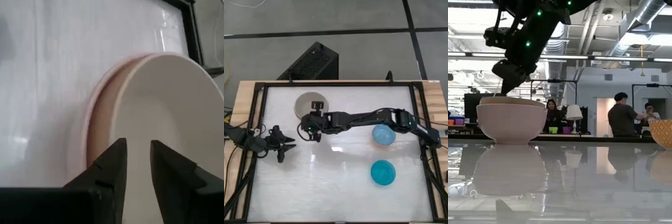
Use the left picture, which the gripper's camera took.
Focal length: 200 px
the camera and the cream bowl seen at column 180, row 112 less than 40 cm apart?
yes

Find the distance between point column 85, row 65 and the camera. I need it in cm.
about 25 cm

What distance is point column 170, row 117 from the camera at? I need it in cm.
about 21 cm

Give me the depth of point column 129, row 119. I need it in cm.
about 19 cm

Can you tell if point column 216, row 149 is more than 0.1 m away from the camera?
yes

